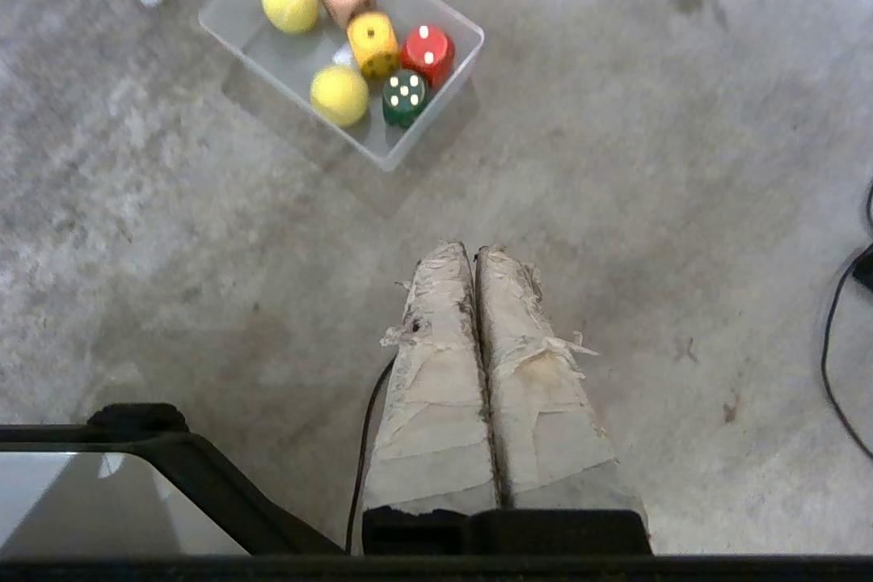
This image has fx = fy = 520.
Prompt: Grasp planning: width of the tennis ball seen at (339, 91)? In cm, please. Format: JSON
Response: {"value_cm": 6.1}

Prompt: Quick one: depth of the green die seen at (404, 94)? In cm, please. Format: JSON
Response: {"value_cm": 55.5}

Prompt: the red die seen at (426, 55) how wide
In cm, please. Format: JSON
Response: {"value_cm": 5.9}

Prompt: will need to grip the green die seen at (404, 94), how wide is it
In cm, please. Format: JSON
Response: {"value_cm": 4.8}

Prompt: What distance is there between the tennis ball seen at (339, 91) and the yellow die seen at (372, 33)? In cm, please. Format: JSON
Response: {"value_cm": 7.8}

